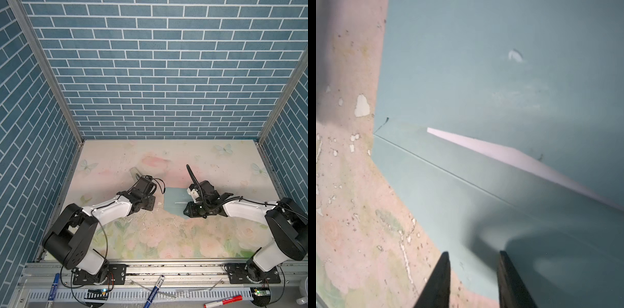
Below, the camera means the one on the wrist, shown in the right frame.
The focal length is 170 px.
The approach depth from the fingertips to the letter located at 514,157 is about 20 mm.
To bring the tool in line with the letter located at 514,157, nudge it right.
